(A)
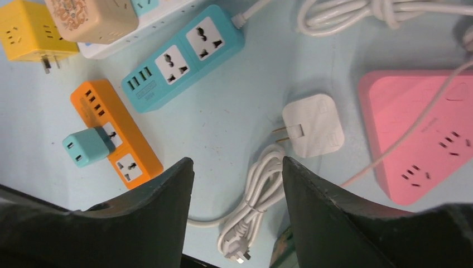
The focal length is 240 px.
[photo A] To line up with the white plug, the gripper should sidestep right.
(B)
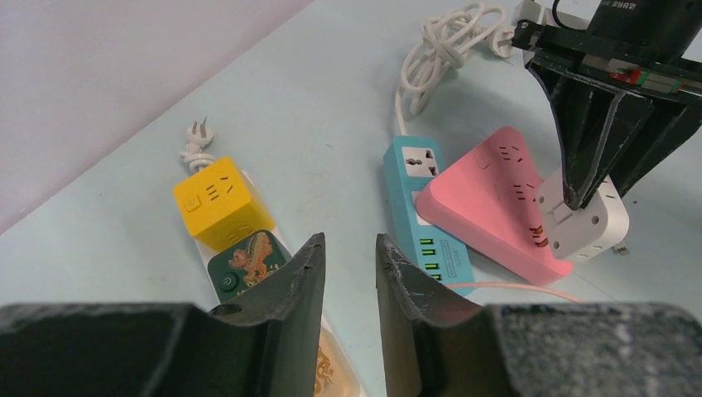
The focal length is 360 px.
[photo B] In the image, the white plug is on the right.
